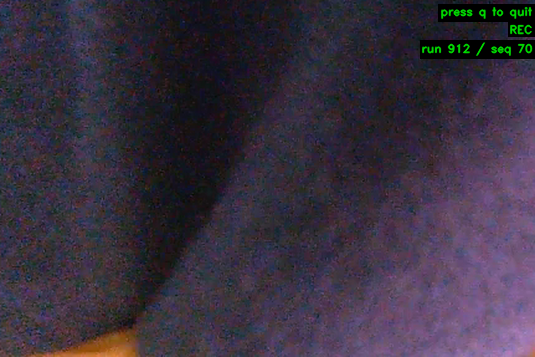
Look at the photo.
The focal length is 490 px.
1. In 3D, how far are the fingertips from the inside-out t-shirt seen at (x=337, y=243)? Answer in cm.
4.1 cm
